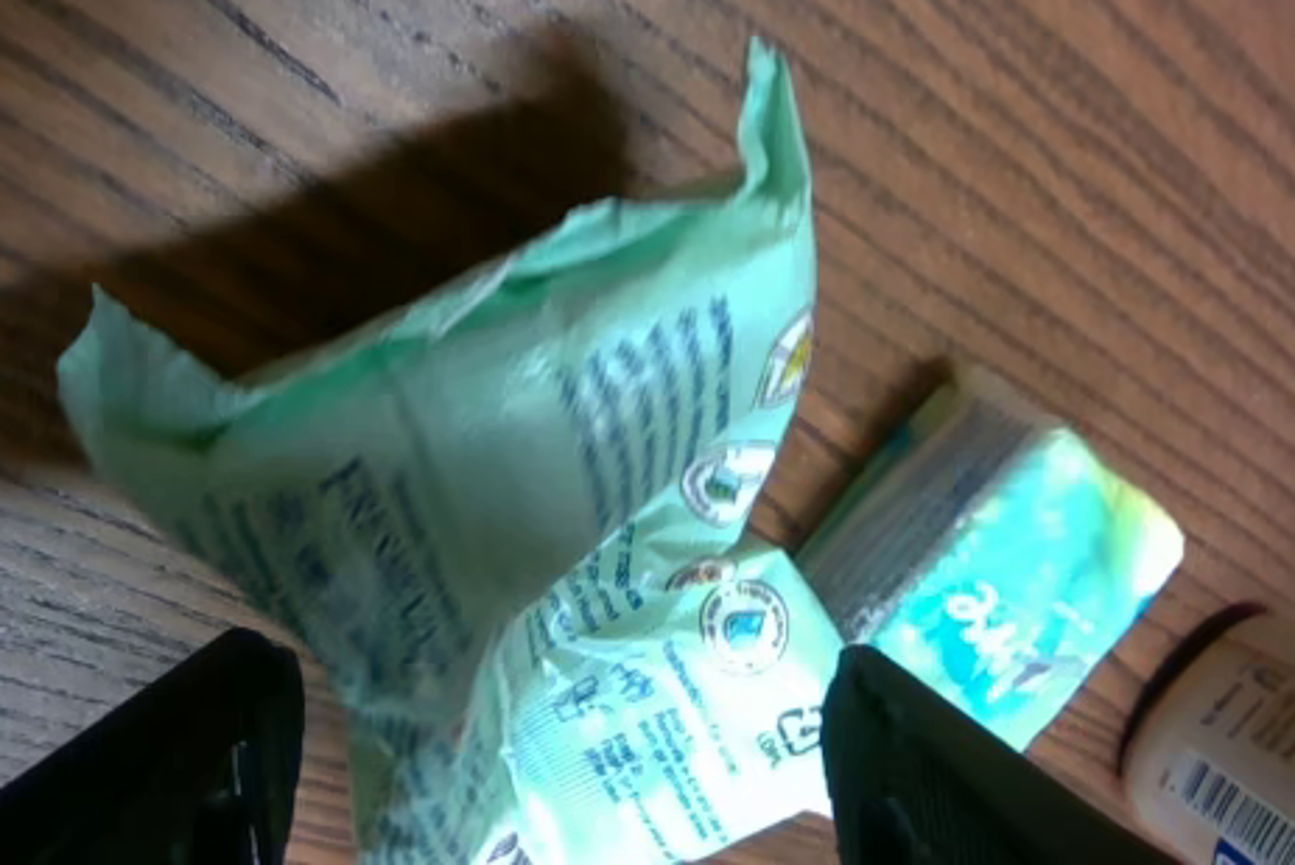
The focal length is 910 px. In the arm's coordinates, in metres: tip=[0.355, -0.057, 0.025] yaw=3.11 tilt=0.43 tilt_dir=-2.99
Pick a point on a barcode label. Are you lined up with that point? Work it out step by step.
Barcode label: pixel (1257, 827)
Going straight down, the gripper lands at: (438, 517)
Error right in the picture ≈ 0.184 m
Error up in the picture ≈ -0.109 m
Picture right, in the arm's axes = (cos(yaw), sin(yaw)) = (cos(3.11), sin(3.11)) = (-1.000, 0.032)
Picture up, in the arm's axes = (-sin(yaw), cos(yaw)) = (-0.032, -1.000)
Move = error right * picture right + error up * picture up = 0.184 * (-1.000, 0.032) + (-0.109) * (-0.032, -1.000) = (-0.181, 0.115) m
Target = tip + move = (0.355, -0.057) + (-0.181, 0.115) = (0.174, 0.058) m
Length of the move = sqrt((-0.181)^2 + 0.115^2) = 0.214 m
Lined up (within 0.02 m)? 0.214 >= 0.02, so no
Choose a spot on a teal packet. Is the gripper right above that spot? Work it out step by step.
Teal packet: pixel (988, 558)
Going straight down, the gripper lands at: (438, 517)
Error right in the picture ≈ 0.076 m
Error up in the picture ≈ -0.011 m
Picture right, in the arm's axes = (cos(yaw), sin(yaw)) = (cos(3.11), sin(3.11)) = (-1.000, 0.032)
Picture up, in the arm's axes = (-sin(yaw), cos(yaw)) = (-0.032, -1.000)
Move = error right * picture right + error up * picture up = 0.076 * (-1.000, 0.032) + (-0.011) * (-0.032, -1.000) = (-0.076, 0.013) m
Target = tip + move = (0.355, -0.057) + (-0.076, 0.013) = (0.279, -0.044) m
Length of the move = sqrt((-0.076)^2 + 0.013^2) = 0.077 m
Lined up (within 0.02 m)? 0.077 >= 0.02, so no
